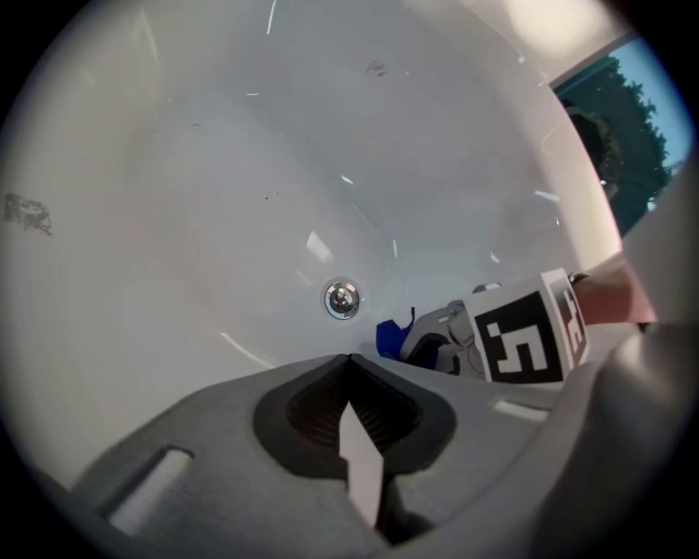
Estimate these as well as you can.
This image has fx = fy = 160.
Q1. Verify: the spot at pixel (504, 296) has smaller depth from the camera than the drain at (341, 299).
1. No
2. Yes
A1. 2.

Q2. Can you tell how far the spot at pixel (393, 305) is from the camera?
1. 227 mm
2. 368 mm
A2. 2.

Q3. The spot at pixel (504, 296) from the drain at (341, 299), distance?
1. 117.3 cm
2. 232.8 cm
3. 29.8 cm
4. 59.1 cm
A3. 3.

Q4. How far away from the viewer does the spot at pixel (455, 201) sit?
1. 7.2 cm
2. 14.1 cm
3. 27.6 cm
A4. 3.

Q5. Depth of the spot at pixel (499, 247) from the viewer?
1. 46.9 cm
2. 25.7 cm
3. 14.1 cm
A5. 2.

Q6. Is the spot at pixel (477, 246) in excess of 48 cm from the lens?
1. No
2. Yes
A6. 1.

